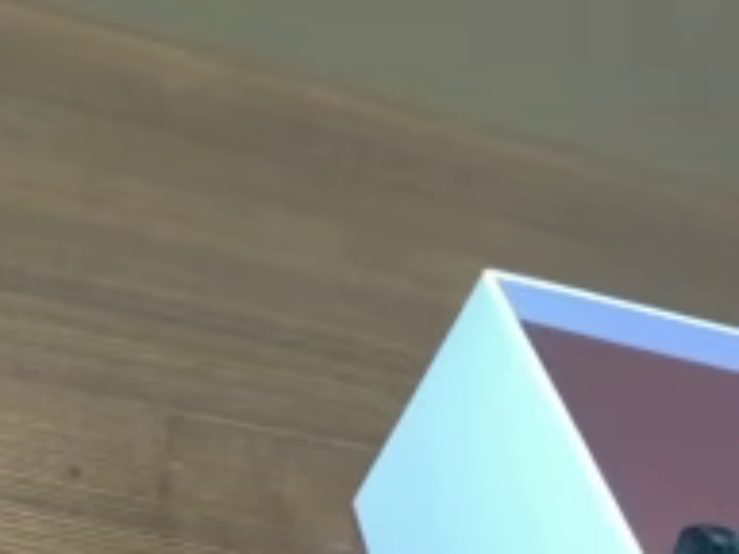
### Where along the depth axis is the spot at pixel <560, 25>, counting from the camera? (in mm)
656 mm.

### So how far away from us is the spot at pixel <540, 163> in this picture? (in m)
0.682 m.

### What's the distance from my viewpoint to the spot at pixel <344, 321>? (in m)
0.482 m.

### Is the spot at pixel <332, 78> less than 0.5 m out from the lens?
No.

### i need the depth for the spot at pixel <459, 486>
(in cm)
33.8 cm.

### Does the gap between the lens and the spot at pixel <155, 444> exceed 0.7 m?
No.

